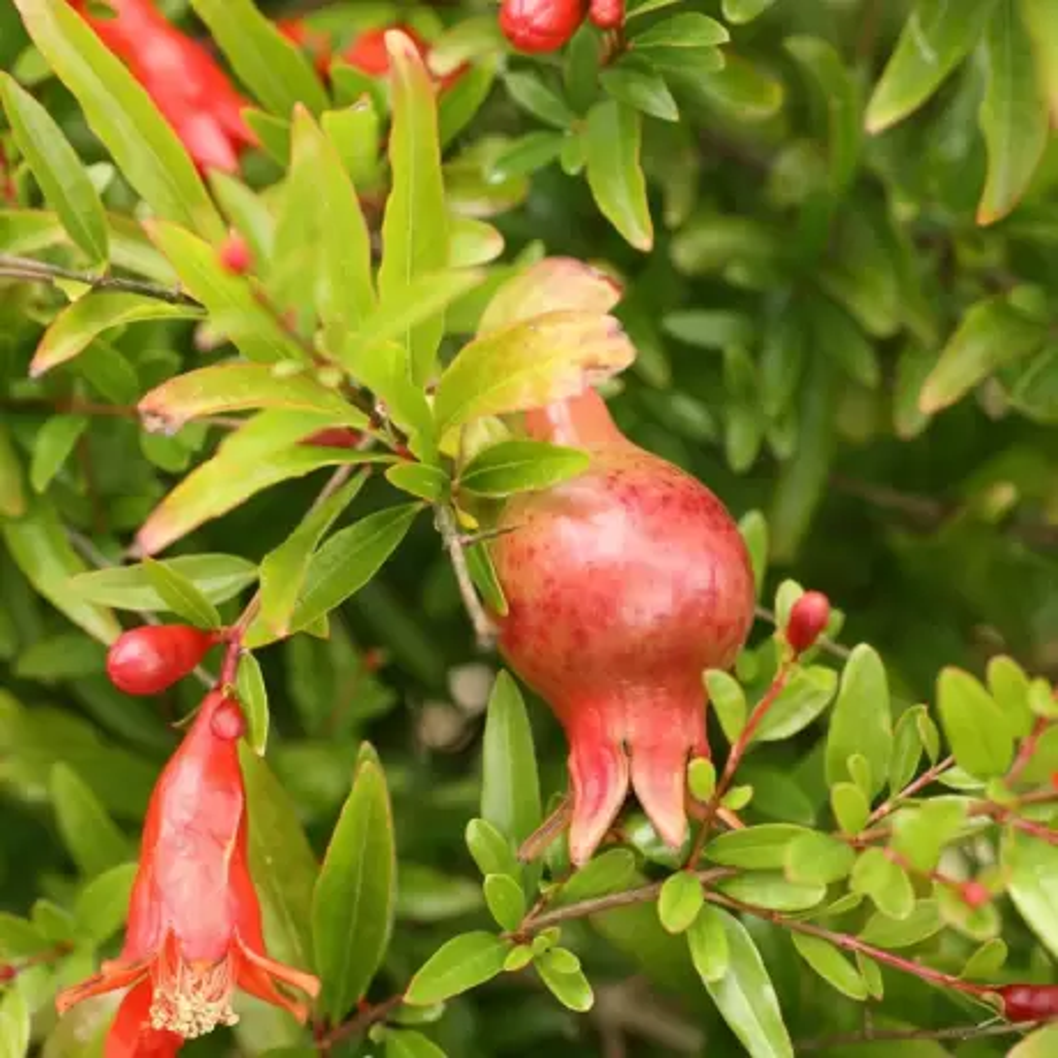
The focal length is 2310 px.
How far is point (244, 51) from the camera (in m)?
0.34
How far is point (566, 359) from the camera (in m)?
0.27
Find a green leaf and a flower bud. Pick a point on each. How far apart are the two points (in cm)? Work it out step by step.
Green leaf: pixel (412, 198), depth ≈ 27.7 cm
Flower bud: pixel (155, 656), depth ≈ 27.7 cm
Difference across the image ≈ 6.3 cm
Depth difference = 27.7 - 27.7 = 0.0 cm
Straight-line distance = √(difference across the image² + depth difference²) = √(6.3² + 0.0²) = 6.3 cm
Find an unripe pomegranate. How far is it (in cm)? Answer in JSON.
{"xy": [622, 617], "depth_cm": 27.0}
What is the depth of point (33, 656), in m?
0.35
